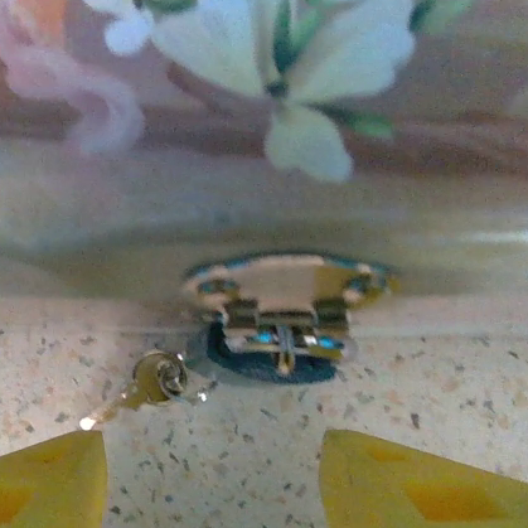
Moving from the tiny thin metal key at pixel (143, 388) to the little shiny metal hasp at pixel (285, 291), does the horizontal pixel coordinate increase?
yes
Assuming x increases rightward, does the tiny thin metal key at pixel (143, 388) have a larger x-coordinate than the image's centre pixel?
no
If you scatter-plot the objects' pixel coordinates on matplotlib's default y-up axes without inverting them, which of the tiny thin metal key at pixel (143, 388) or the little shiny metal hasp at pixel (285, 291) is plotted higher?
the tiny thin metal key
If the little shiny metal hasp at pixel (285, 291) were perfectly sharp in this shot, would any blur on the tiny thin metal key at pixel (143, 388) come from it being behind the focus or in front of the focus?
behind the focus
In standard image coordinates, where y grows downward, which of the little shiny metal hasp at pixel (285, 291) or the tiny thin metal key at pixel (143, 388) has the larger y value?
the tiny thin metal key
